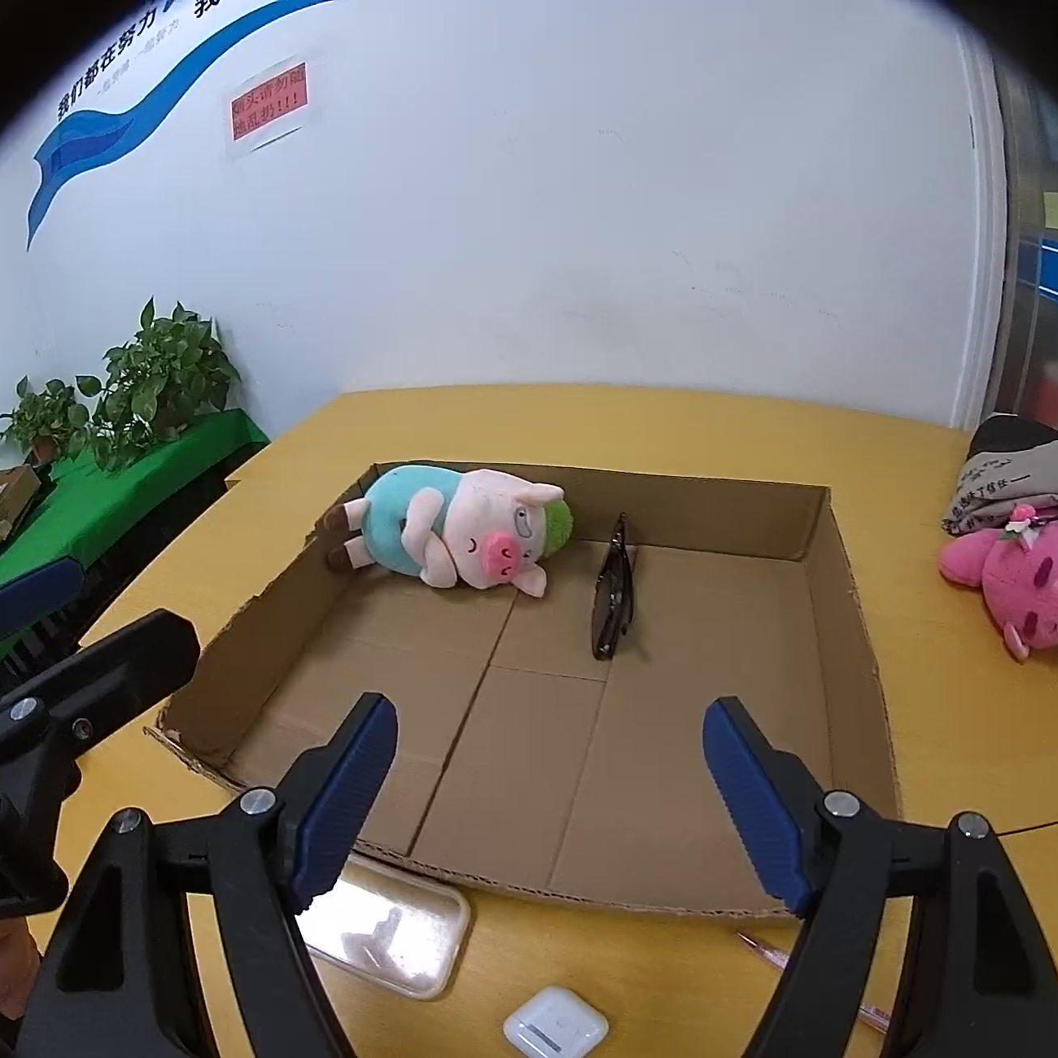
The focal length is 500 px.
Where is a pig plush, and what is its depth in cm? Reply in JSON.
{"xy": [443, 526], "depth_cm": 41.5}
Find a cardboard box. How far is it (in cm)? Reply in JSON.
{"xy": [552, 773], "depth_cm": 32.4}
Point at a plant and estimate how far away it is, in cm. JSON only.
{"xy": [172, 376], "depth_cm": 91.6}
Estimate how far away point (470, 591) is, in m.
0.476
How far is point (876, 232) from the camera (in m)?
0.579
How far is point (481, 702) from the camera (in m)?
0.378
